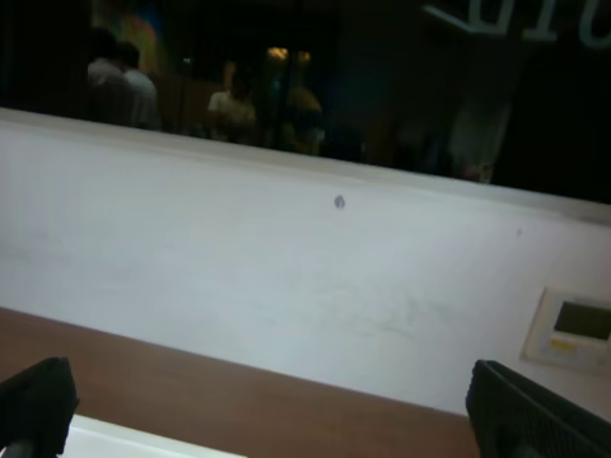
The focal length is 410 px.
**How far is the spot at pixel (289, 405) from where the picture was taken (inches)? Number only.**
26.6

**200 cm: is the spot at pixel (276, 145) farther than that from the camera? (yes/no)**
no

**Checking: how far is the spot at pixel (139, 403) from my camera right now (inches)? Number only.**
23.7

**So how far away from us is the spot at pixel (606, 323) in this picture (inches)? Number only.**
26.7

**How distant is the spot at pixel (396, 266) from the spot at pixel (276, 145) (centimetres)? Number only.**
27.8

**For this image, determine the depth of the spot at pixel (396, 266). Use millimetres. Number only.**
695

